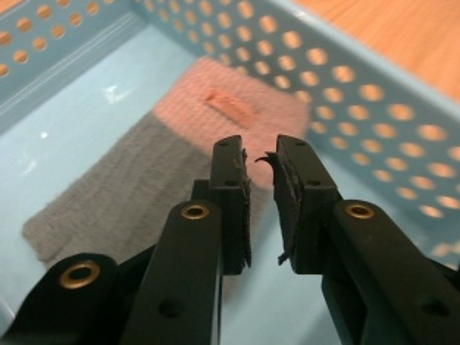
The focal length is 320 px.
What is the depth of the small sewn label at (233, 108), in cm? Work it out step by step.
Actual size ≈ 3.2 cm
Endpoints: (207, 91), (253, 121)
Size in the image = √((253 − 207)² + (121 − 91)²) = 55 px
Depth = focal length × actual size / size in the image = 320 × 3.2 / 55 = 18.6 cm
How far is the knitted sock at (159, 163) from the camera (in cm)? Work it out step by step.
Actual size ≈ 16.4 cm
Endpoints: (37, 253), (266, 86)
Size in the image = √((266 − 37)² + (253 − 86)²) = 283 px
Depth = focal length × actual size / size in the image = 320 × 16.4 / 283 = 18.5 cm
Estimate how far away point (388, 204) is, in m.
0.188
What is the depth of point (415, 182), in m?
0.162
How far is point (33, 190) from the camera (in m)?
0.202
